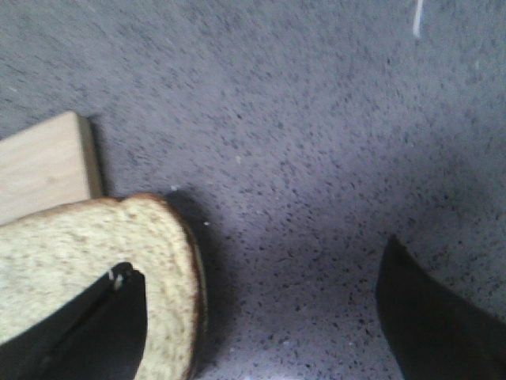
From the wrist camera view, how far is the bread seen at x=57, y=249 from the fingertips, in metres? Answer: 0.140 metres.
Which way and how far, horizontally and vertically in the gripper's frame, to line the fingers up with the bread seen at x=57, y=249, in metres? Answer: Left by 0.106 metres / down by 0.036 metres.
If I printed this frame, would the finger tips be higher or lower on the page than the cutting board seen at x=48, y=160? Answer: Lower.
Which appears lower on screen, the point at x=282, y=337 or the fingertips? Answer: The point at x=282, y=337.
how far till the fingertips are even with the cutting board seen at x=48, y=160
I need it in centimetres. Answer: 13.5 centimetres.
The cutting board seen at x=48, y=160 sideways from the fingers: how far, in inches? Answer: Left by 5.1 inches.
